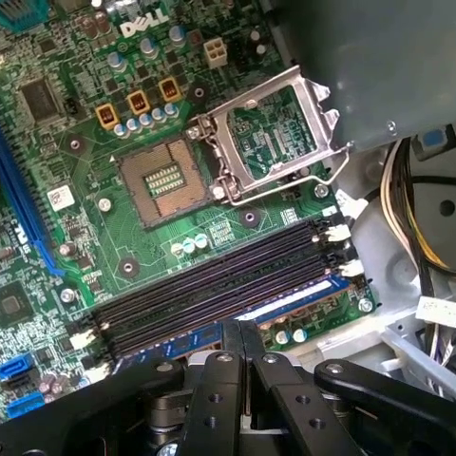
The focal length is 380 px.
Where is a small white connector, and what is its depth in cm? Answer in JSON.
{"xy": [215, 47], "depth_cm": 19.3}
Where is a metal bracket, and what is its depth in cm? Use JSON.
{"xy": [234, 182], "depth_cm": 20.8}
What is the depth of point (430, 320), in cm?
19.8
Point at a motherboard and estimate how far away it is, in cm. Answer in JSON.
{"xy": [90, 232], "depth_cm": 21.4}
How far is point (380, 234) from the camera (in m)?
0.227
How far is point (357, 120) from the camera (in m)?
0.170
